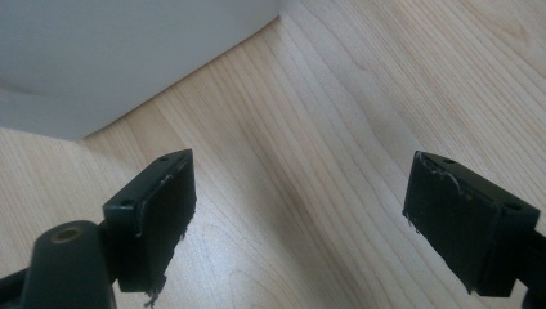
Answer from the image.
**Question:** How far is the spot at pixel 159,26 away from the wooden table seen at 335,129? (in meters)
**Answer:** About 0.106 meters

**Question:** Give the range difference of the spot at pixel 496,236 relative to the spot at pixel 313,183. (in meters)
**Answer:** About -0.099 meters

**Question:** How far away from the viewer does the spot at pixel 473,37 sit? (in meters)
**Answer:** About 0.171 meters

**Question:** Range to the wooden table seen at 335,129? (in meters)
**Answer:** About 0.166 meters

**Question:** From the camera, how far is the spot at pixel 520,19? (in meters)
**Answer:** About 0.172 meters

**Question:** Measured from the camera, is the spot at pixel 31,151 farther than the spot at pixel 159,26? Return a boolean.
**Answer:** True

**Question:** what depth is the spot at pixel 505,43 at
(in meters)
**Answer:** About 0.170 meters

